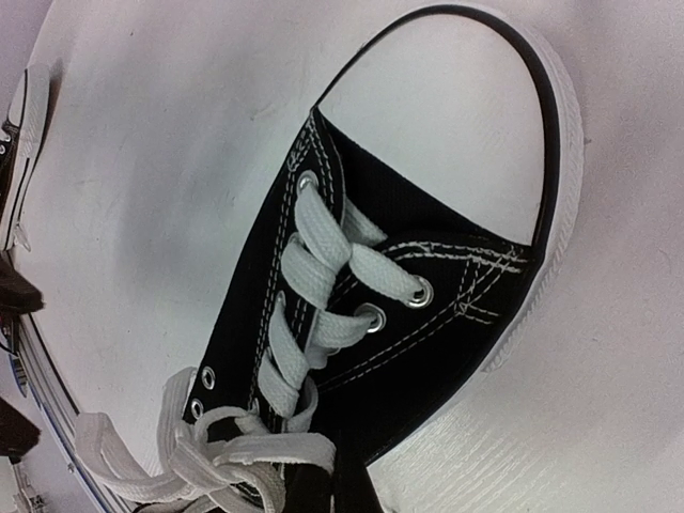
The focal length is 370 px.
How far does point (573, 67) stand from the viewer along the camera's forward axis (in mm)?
93

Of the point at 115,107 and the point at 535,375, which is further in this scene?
the point at 115,107

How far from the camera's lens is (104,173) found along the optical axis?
21.9 centimetres

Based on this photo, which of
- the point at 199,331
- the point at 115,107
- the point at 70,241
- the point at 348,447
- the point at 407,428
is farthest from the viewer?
the point at 70,241

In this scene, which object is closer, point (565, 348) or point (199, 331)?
point (565, 348)

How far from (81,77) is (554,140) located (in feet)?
1.144

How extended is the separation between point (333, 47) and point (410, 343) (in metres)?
0.117

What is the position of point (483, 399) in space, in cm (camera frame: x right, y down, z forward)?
(5.2, 5.0, 11.5)

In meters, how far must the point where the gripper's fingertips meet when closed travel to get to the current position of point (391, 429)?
0.018

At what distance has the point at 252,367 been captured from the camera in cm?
11.5

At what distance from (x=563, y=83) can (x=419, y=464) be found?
0.451 feet

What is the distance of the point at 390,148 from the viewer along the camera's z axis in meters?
0.085

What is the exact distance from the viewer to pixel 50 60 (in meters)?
0.294

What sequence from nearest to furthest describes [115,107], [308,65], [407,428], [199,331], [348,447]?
[348,447], [407,428], [308,65], [199,331], [115,107]

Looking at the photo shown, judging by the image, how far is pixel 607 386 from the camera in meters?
0.094

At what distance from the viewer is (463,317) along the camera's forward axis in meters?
0.087

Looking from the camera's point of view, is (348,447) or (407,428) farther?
(407,428)

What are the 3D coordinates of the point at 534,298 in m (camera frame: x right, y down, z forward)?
(0.052, 0.011, 0.086)

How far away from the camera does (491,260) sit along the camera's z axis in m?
0.080

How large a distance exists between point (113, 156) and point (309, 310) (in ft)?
0.669

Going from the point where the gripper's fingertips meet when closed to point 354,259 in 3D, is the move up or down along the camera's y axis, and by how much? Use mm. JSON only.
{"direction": "up", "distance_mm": 51}

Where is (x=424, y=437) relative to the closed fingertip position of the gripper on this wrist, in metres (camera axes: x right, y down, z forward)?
(0.032, 0.017, 0.032)

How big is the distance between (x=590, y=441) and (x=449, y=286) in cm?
8.5

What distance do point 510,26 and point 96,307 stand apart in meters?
0.289

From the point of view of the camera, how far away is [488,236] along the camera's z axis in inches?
3.13

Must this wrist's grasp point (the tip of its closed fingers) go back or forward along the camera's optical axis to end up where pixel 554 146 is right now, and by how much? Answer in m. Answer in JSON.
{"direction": "back", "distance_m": 0.022}

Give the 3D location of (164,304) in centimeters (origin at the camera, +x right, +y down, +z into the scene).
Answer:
(-9.5, 2.6, 19.1)
